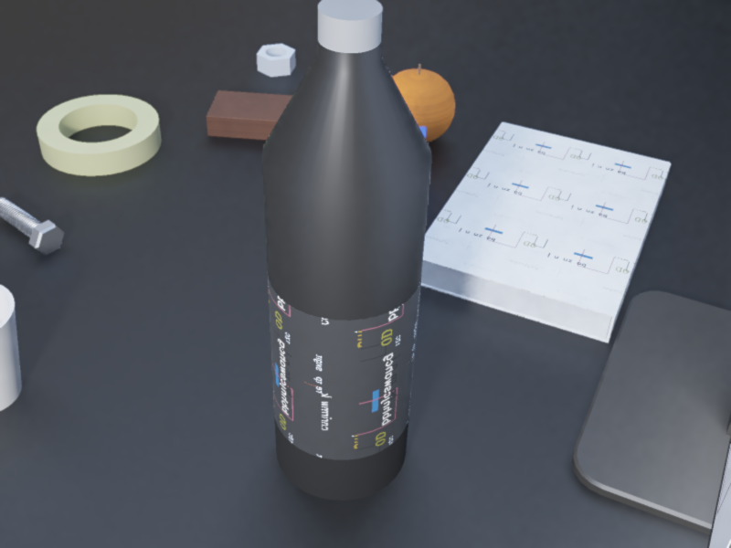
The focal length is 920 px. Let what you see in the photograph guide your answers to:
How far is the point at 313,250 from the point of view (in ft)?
1.524

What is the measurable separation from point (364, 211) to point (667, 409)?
31.6cm

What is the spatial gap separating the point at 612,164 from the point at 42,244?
0.517 m

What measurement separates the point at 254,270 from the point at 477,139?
306 millimetres

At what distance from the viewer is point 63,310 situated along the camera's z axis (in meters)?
0.721

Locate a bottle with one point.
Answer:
(344, 261)

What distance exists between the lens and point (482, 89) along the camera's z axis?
40.60 inches

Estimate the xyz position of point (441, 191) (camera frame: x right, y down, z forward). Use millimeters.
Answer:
(72, -78, 868)

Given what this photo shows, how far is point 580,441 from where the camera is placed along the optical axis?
61.9 cm

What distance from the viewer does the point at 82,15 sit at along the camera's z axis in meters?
1.154

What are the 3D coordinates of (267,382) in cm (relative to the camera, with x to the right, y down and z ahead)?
(-7.1, 7.9, 66.7)

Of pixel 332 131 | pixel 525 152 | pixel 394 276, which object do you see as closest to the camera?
pixel 332 131

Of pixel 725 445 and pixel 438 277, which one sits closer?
pixel 725 445

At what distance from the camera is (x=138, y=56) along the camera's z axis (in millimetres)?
1069

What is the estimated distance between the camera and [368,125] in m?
0.437

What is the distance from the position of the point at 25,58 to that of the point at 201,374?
56.9cm

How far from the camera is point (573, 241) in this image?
0.767 meters

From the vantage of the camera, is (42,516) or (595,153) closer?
(42,516)
